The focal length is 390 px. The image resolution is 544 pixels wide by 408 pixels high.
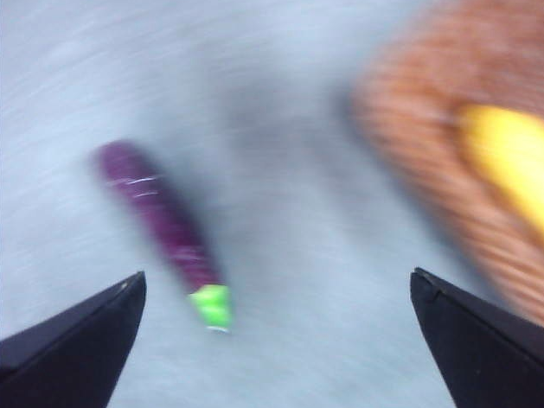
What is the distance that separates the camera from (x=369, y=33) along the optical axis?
1.295 ft

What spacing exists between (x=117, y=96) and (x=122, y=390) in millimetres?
353

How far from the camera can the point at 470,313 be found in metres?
0.085

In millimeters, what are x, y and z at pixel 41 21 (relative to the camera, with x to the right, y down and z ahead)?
(-242, -192, 416)

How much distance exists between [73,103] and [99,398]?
37.2 cm

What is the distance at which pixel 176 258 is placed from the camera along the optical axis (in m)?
0.304

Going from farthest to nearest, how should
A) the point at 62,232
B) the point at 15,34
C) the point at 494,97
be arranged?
the point at 15,34, the point at 62,232, the point at 494,97

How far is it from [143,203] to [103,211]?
2.28 inches

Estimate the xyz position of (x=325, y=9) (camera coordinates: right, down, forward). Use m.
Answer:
(0.056, -0.202, 0.408)

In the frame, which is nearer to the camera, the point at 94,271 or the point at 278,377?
the point at 278,377

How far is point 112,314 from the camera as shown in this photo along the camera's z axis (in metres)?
0.091

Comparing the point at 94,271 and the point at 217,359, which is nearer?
the point at 217,359

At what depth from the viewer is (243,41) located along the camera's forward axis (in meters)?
0.398

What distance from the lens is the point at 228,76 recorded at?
1.267 feet

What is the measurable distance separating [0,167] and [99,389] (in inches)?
14.53

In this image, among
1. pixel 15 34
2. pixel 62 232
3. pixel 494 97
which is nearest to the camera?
pixel 494 97

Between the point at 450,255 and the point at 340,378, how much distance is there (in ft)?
0.439

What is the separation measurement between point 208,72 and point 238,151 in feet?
0.301

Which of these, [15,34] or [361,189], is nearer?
[361,189]

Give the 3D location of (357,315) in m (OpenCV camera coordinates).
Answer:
(0.068, 0.089, 0.313)

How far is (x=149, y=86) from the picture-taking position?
1.266 ft

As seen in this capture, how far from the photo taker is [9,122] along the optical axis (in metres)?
0.380

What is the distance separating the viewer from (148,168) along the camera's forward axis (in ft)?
1.136
